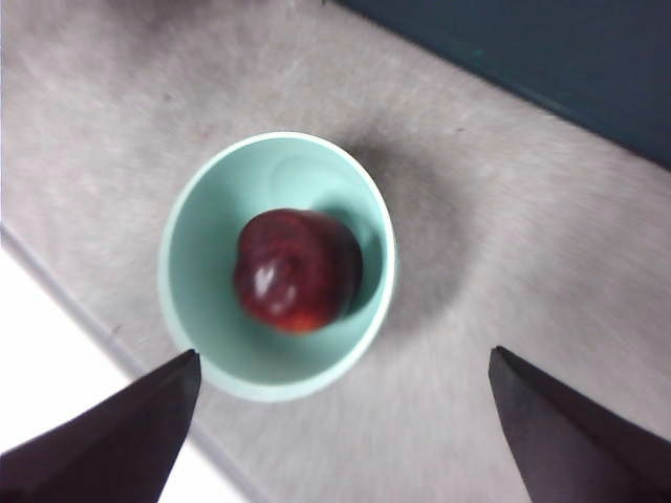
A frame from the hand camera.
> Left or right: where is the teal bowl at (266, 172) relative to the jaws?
left
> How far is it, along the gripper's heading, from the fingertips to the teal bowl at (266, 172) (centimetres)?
15 centimetres
